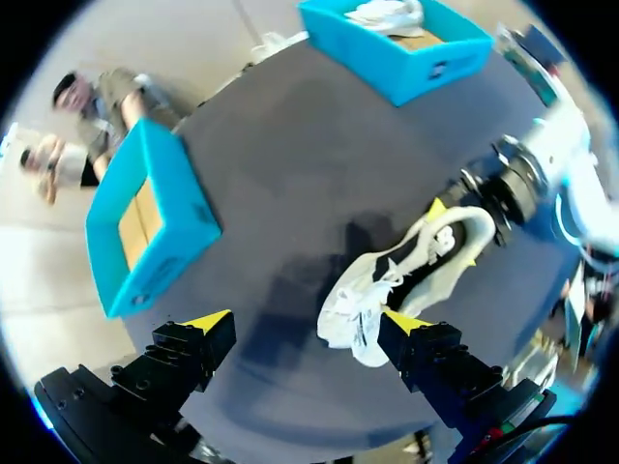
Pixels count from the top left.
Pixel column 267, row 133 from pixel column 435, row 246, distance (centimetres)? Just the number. 35.2
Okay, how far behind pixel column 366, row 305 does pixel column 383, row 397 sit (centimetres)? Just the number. 6.3
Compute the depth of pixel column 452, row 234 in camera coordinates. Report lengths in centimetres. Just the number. 25.8
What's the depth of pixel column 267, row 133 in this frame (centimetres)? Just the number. 35.3
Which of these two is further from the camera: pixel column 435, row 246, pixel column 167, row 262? pixel column 167, row 262
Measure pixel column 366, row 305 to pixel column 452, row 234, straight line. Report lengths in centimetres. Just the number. 17.7
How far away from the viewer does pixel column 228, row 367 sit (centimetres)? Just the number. 35.7
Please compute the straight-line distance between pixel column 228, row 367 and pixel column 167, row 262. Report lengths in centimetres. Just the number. 25.8
